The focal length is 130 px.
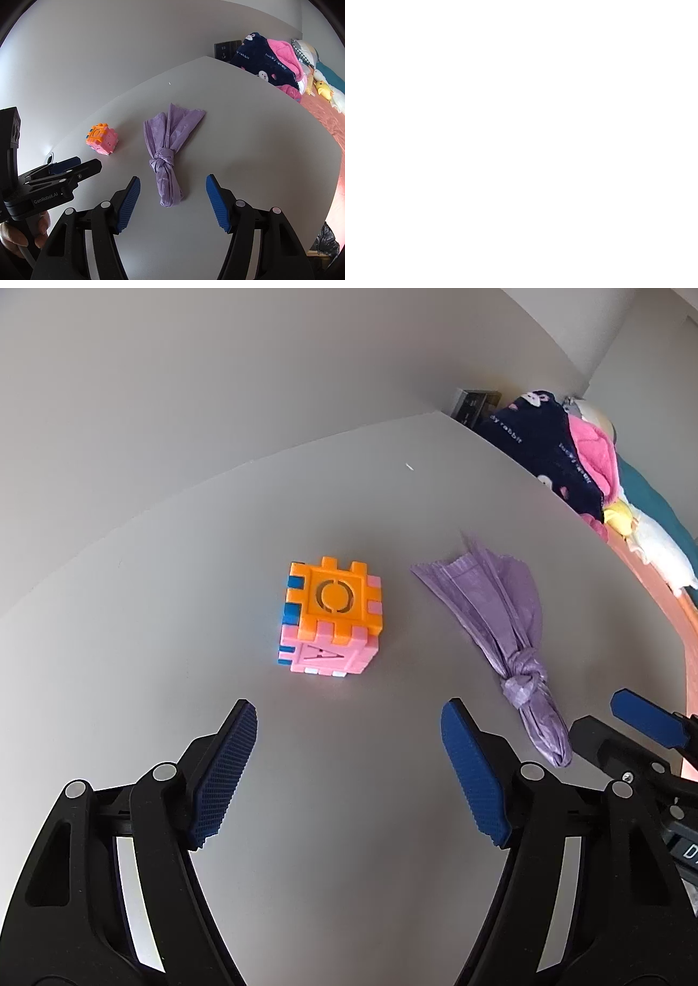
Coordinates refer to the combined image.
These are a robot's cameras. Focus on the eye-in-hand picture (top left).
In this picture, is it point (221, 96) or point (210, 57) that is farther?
point (210, 57)

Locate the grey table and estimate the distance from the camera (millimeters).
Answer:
(247, 151), 163 millimeters

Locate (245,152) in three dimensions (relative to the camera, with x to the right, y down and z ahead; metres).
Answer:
(0.100, 0.010, 0.163)

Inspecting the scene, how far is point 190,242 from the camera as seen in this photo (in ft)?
0.386

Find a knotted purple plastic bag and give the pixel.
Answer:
(167, 155)

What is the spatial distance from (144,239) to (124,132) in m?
0.178

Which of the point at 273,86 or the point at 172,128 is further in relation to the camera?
the point at 273,86

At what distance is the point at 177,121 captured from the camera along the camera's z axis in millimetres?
202

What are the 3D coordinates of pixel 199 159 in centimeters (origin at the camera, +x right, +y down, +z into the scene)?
(3.5, 1.8, 17.3)

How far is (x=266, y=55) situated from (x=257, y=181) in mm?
418

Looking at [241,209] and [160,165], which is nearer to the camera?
[241,209]

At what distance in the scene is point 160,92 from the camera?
0.898 ft

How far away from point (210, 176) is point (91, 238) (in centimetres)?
19.0

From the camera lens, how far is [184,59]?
33.4cm

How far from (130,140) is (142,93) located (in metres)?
0.137

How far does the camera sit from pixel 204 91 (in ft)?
0.816

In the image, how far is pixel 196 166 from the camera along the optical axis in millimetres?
168

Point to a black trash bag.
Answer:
(325, 241)

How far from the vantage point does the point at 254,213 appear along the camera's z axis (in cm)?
6.0

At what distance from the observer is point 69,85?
0.209 m
